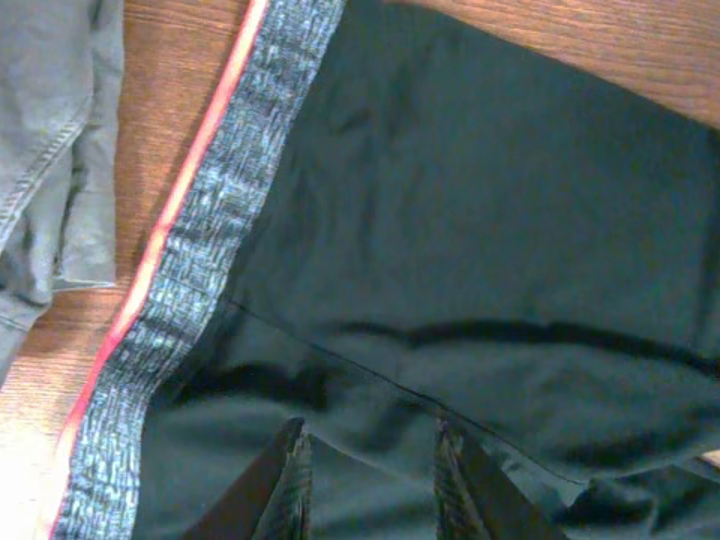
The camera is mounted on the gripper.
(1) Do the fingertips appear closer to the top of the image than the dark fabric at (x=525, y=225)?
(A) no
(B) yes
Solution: (A) no
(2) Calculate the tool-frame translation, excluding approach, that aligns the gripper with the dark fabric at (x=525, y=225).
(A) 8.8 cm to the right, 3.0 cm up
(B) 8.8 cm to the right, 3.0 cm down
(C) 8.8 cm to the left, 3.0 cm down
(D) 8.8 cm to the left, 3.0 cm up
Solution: (B) 8.8 cm to the right, 3.0 cm down
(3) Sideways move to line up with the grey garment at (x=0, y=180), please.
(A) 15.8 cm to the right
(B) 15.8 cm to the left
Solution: (B) 15.8 cm to the left
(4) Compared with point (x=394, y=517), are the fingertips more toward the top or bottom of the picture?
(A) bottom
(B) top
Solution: (B) top
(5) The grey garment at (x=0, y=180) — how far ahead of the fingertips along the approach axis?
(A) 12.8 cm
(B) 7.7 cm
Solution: (A) 12.8 cm
